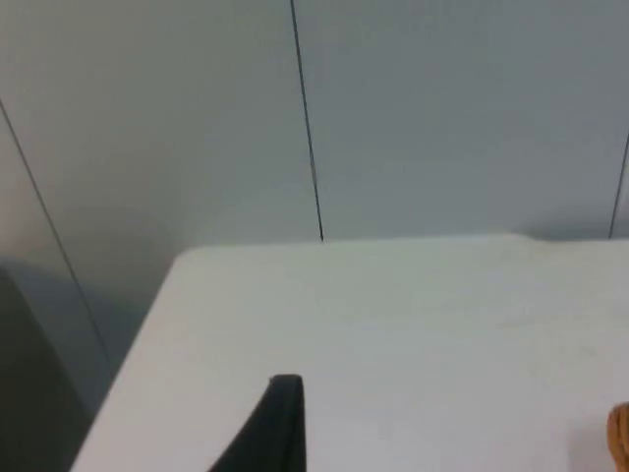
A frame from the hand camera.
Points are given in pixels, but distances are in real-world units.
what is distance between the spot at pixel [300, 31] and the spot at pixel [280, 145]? 0.147 meters
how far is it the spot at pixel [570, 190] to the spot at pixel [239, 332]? 0.486 meters
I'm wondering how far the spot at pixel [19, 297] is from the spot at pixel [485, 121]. 0.742 meters
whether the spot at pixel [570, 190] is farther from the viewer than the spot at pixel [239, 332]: yes
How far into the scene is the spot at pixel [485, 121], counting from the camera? 0.776 meters
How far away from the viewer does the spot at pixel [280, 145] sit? 0.797 meters
